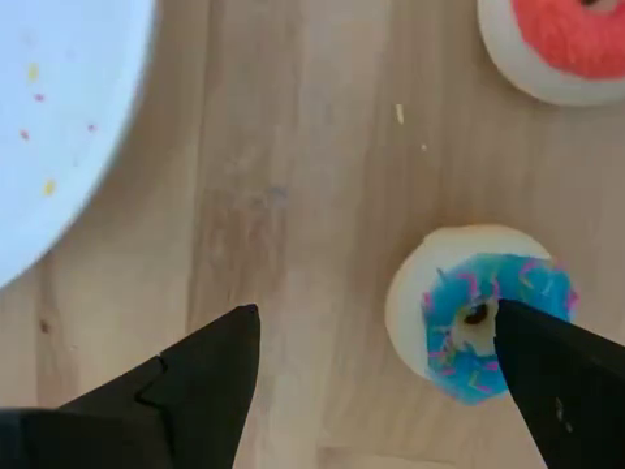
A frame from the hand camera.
Suppose someone mistakenly exchanged the positions of the tiny blue donut @ 473,325 and the tiny red donut @ 606,38. Would the tiny red donut @ 606,38 end up on the left or right of the tiny blue donut @ 473,325 from this camera's view?
Left.

Dragging the tiny red donut @ 606,38 to the left in the image: away from the centre or toward the centre?
Toward the centre.

On a centred gripper, which side is a bumper pad against the tiny blue donut @ 473,325 least needed, left or right?
Left.

